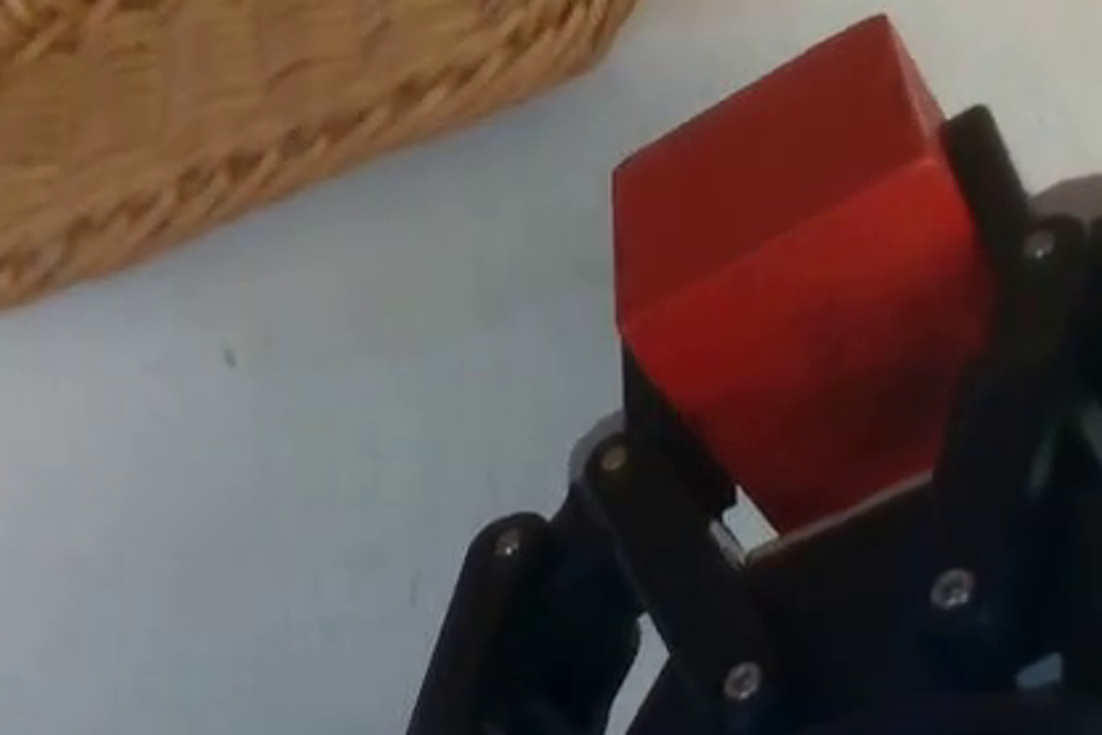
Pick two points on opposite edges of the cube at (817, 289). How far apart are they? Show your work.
True span ≈ 4.2 cm
Edge pixels: (652, 381), (968, 206)
Span in the image = √((968 − 652)² + (381 − 206)²) = 361 px
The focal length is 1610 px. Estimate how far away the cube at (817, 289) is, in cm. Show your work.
Depth = focal length × true span / span in the image = 1610 × 4.2 / 361 = 18.7 cm
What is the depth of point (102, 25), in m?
0.346
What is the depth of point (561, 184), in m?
0.380
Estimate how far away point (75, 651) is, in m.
0.458
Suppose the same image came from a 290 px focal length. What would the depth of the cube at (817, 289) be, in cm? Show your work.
Depth = focal length × true span / span in the image = 290 × 4.2 / 361 = 3.4 cm
